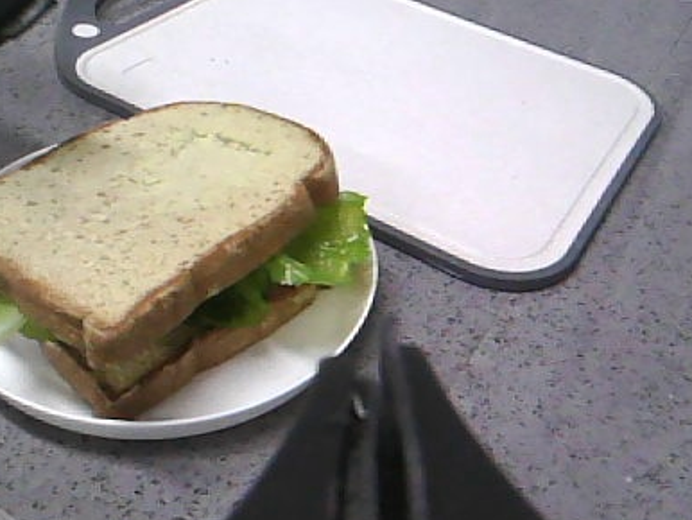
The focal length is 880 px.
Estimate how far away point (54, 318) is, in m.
0.29
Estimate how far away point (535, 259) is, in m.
0.43
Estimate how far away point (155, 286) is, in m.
0.29
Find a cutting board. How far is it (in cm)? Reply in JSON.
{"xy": [490, 146], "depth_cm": 50.3}
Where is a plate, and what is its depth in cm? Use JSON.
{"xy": [253, 382], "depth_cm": 34.8}
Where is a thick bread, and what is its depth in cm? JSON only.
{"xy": [155, 208], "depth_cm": 33.3}
